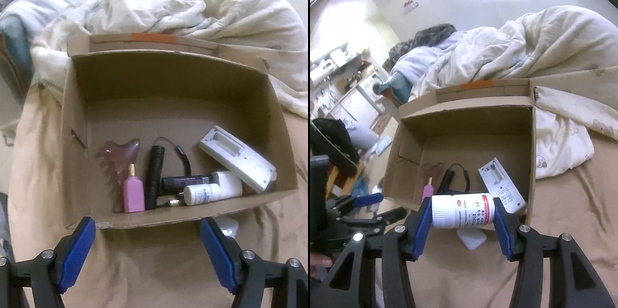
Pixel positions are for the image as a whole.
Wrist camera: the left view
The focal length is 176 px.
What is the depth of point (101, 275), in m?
0.193
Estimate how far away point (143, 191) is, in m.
0.223
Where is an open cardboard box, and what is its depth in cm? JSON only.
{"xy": [173, 69], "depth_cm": 20.3}
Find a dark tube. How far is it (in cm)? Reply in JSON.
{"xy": [185, 181], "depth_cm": 24.0}
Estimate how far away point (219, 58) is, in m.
0.181
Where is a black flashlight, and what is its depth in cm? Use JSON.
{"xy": [155, 175], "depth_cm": 23.6}
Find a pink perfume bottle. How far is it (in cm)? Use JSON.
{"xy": [133, 191], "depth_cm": 21.7}
